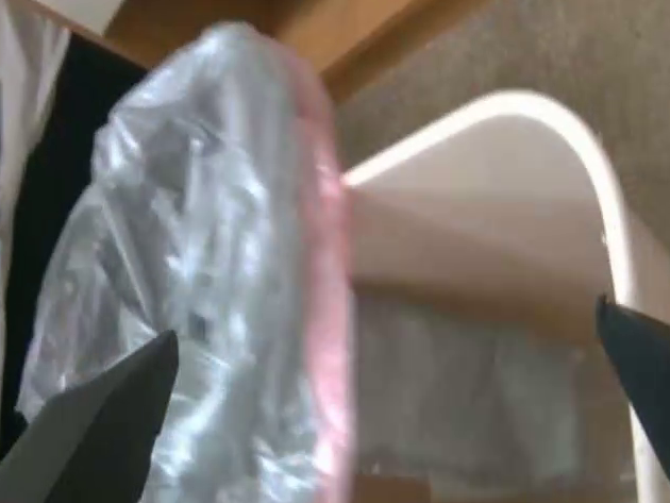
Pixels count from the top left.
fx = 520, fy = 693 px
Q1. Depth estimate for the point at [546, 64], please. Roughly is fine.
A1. 47 centimetres.

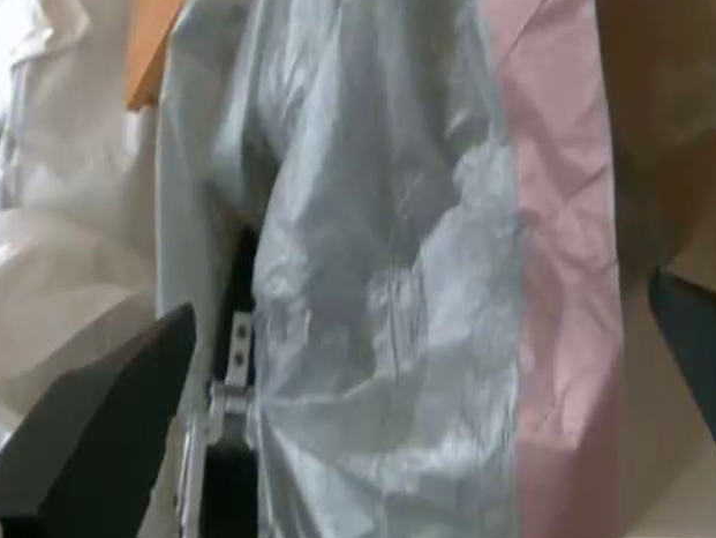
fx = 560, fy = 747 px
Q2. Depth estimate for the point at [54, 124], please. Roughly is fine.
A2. 58 centimetres.

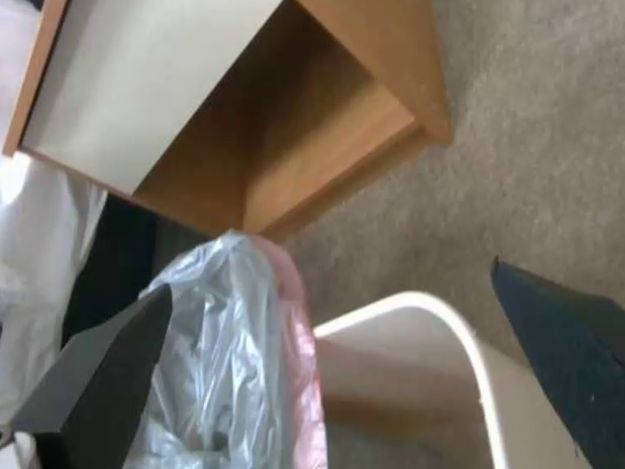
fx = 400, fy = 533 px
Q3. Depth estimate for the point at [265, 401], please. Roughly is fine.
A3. 23 centimetres.

